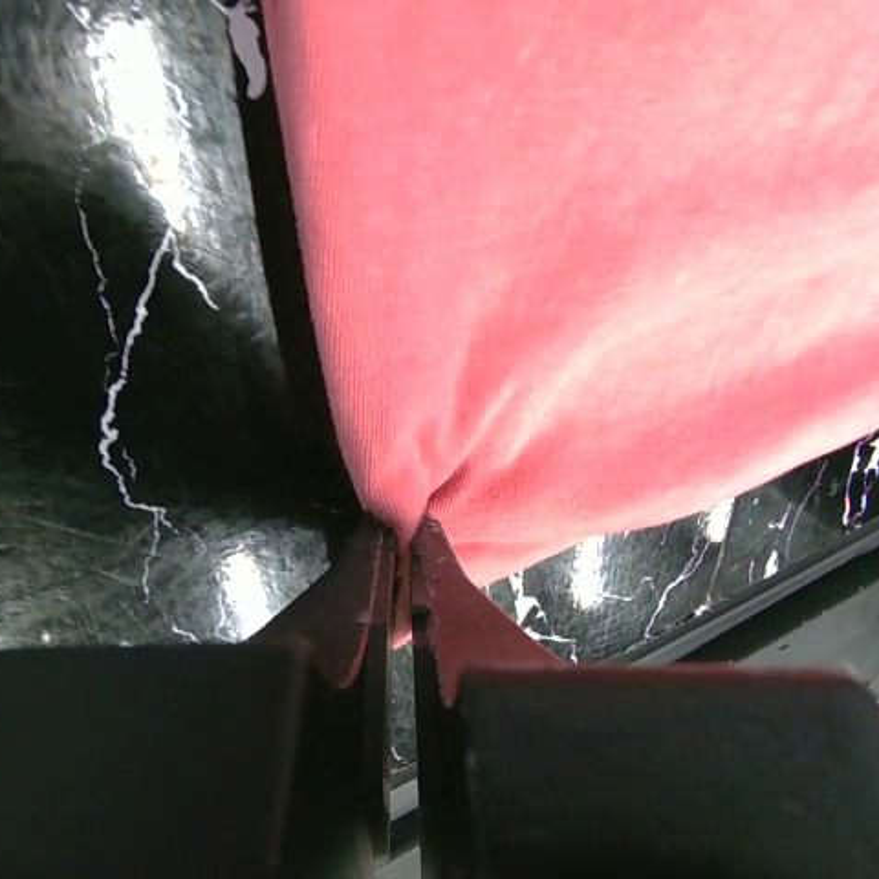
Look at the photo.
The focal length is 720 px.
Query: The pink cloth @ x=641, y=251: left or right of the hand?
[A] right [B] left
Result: [A]
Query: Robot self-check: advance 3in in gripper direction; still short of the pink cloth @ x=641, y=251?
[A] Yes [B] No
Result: [B]
